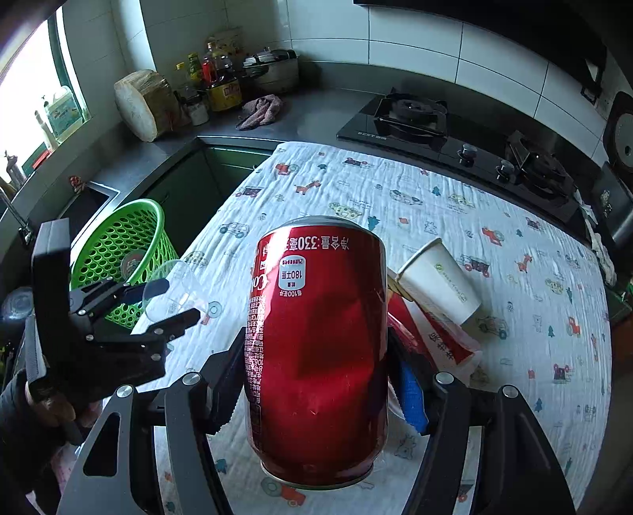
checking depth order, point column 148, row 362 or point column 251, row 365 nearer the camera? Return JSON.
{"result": "point column 251, row 365"}

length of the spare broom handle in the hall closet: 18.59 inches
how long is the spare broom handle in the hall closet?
18.59 inches

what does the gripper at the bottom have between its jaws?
a red drink can

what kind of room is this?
a kitchen

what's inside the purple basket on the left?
the basket is green, not purple

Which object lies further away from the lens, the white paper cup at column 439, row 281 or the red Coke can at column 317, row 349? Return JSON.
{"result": "white paper cup"}

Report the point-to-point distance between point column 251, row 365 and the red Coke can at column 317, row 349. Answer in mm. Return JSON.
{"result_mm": 27}

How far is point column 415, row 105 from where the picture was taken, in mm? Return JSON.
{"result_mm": 549}

